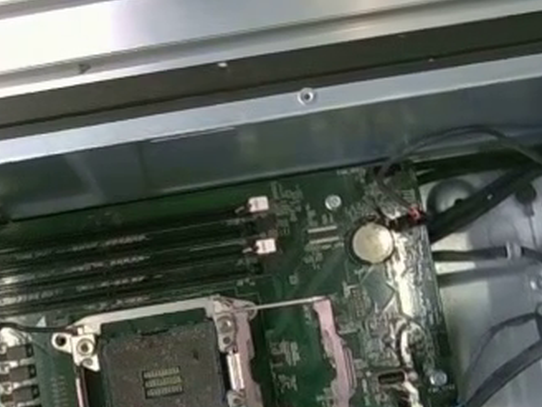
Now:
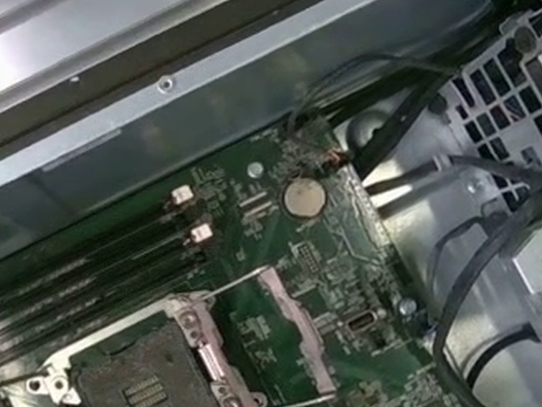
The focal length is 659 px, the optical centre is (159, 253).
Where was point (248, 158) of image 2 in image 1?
[330, 189]
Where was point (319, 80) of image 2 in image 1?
[425, 136]
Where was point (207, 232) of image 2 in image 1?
[271, 247]
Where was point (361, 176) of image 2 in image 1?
[431, 239]
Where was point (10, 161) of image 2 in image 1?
[131, 123]
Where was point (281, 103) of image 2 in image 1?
[379, 147]
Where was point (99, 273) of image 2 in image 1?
[155, 254]
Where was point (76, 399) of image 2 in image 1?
[96, 366]
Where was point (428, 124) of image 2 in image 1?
[509, 211]
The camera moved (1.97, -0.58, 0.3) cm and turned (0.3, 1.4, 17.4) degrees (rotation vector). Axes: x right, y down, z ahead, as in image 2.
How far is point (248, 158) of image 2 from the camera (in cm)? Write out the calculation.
Match in image 1: (330, 189)
Lens distortion: small
Without the rotation = (330, 189) rotated by (-0.3, -1.4, -17.4) degrees = (287, 147)
Shift in x = 287 - 248 = 39 px
Pixels from centre = 287 - 159 = 128 px
Depth = (focal length * move right - pixels from centre * move ahead) / shift = (659 * 1.97 - 128 * 0.3) / 39 = (1298.23 - 38.4) / 39 = 1259.83 / 39 = 32.3 cm
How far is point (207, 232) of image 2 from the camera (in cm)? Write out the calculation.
Match in image 1: (271, 247)
Lens distortion: small
Without the rotation = (271, 247) rotated by (-0.3, -1.4, -17.4) degrees = (248, 220)
Shift in x = 248 - 207 = 41 px
Pixels from centre = 248 - 159 = 89 px
Depth = (focal length * move right - pixels from centre * move ahead) / shift = (659 * 1.97 - 89 * 0.3) / 41 = (1298.23 - 26.7) / 41 = 1271.53 / 41 = 31.0 cm
